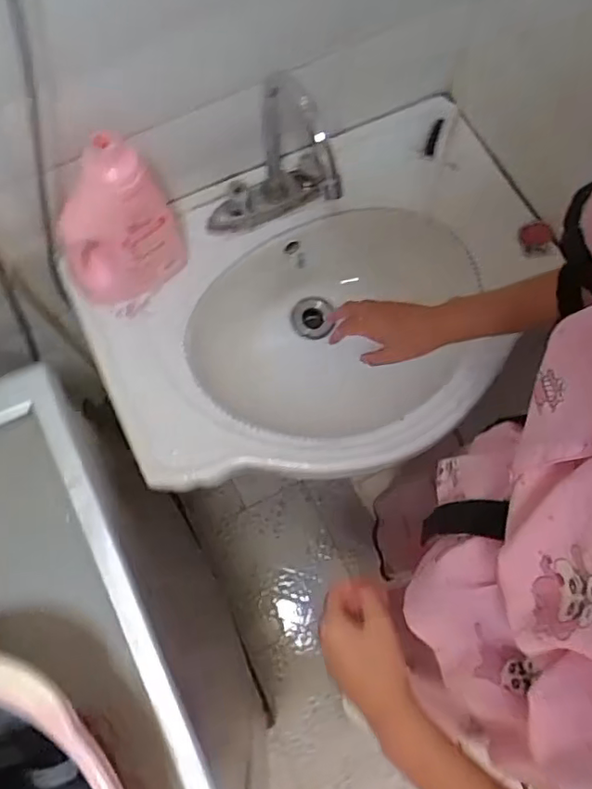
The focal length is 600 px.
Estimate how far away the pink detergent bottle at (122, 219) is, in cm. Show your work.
Endpoints: (85, 148), (156, 291)
Real size ≈ 18.0 cm
Apparent size = √((156 - 85)² + (291 - 148)²) = 160 px
Depth = focal length × real size / apparent size = 600 × 18.0 / 160 = 67.5 cm
